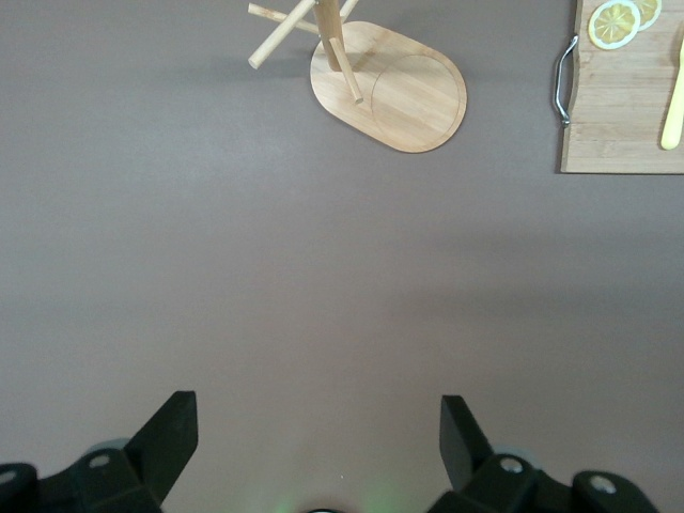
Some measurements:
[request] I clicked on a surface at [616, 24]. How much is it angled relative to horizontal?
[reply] 3 degrees
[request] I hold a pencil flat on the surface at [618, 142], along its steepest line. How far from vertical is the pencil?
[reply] 89 degrees
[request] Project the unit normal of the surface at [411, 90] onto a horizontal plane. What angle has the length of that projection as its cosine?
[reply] 89 degrees
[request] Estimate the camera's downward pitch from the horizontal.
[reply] 80 degrees
